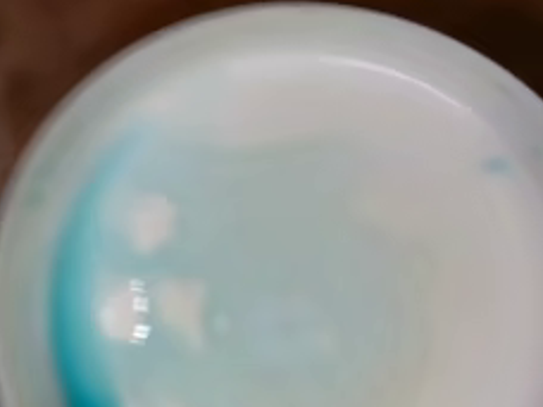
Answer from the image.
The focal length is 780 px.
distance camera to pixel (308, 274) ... 9.6 inches
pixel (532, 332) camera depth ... 9.3 inches
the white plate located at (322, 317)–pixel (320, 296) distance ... 0.3 inches
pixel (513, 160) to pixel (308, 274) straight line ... 2.6 inches
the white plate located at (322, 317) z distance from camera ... 9.6 inches
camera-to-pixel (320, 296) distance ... 9.6 inches
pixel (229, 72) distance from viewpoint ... 9.0 inches
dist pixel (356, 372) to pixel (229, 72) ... 3.9 inches
